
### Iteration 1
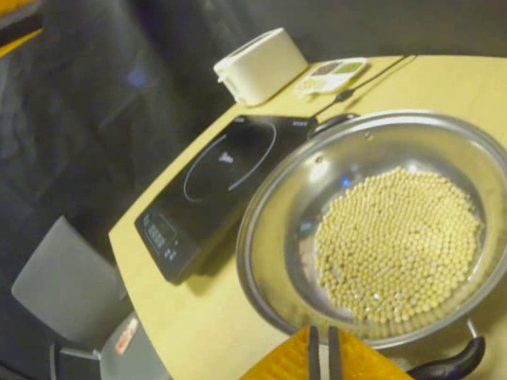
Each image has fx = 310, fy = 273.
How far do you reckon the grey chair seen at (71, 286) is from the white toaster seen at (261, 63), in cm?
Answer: Approx. 90.5cm

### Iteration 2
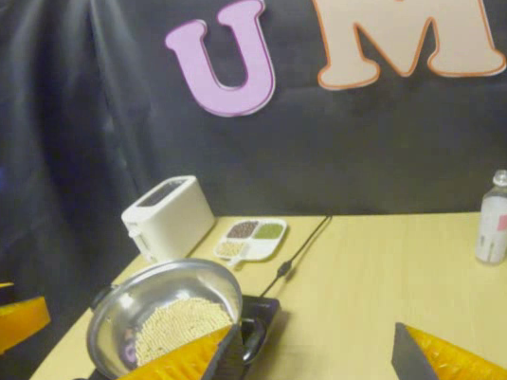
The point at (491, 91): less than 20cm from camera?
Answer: No
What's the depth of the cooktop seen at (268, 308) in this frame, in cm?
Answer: Approx. 43.4cm
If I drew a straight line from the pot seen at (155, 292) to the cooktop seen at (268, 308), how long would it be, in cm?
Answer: Approx. 20.1cm
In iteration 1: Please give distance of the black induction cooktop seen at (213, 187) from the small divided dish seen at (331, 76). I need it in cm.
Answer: Approx. 41.3cm
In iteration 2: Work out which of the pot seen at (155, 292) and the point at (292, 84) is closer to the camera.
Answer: The pot seen at (155, 292)

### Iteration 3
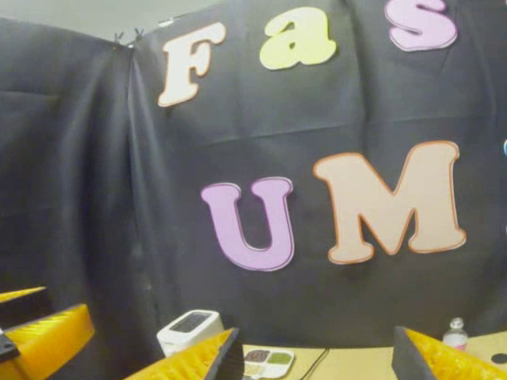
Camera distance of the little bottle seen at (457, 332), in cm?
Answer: Approx. 50.3cm
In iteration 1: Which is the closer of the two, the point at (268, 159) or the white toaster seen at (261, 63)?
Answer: The point at (268, 159)
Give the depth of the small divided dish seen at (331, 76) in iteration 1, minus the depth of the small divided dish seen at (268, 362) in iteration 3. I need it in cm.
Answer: -11.4cm
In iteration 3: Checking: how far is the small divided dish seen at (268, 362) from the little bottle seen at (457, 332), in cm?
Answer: Approx. 51.8cm
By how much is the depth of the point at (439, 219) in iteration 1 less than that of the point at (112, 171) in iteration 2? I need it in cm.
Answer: 69.4cm
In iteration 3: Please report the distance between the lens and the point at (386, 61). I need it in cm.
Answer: Approx. 65.8cm
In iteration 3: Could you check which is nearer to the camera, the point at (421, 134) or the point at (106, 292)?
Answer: The point at (421, 134)
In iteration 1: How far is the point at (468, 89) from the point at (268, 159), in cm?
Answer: Approx. 34.5cm
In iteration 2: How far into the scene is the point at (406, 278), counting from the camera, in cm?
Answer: Approx. 46.9cm
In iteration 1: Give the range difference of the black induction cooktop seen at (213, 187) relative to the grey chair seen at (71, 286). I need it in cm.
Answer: Approx. -37.8cm
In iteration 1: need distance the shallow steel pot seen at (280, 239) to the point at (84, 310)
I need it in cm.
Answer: Approx. 87.0cm
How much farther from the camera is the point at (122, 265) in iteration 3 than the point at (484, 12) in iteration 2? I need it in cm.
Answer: 63.9cm
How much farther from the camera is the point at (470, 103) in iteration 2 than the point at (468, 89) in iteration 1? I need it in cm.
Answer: 7.2cm
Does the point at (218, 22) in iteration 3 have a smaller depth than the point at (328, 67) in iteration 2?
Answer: No
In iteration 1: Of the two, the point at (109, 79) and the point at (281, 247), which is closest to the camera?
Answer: The point at (281, 247)
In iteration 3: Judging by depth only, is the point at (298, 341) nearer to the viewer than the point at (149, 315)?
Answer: Yes
